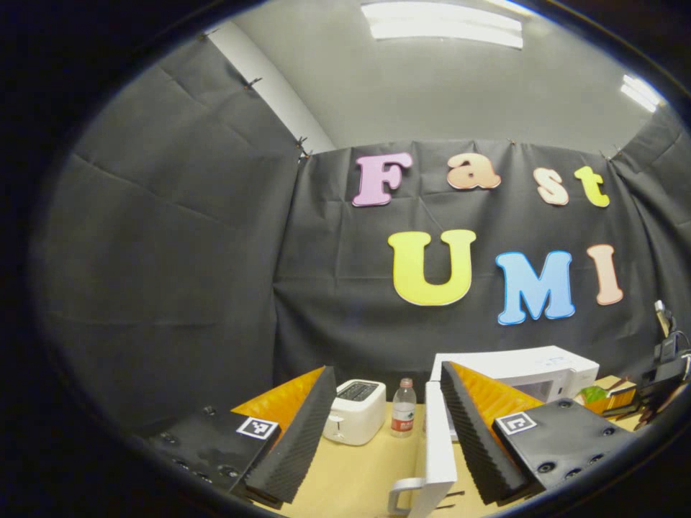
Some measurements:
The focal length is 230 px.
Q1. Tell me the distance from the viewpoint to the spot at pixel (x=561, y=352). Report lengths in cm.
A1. 39.6

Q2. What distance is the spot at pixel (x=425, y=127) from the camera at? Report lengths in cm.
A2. 212.9

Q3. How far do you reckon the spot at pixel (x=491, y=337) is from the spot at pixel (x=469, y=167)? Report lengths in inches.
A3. 35.9

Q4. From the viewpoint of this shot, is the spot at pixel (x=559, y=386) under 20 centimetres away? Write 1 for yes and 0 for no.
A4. 0

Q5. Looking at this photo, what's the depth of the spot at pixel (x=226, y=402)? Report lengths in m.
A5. 0.606

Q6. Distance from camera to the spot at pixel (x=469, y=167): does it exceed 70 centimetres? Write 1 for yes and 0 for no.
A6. 1

